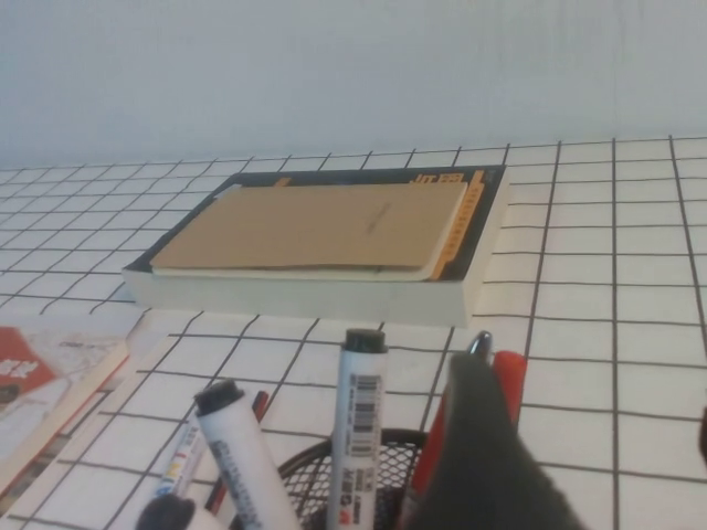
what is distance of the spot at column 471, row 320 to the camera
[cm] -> around 43 cm
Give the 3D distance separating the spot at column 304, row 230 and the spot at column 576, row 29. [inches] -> around 12 in
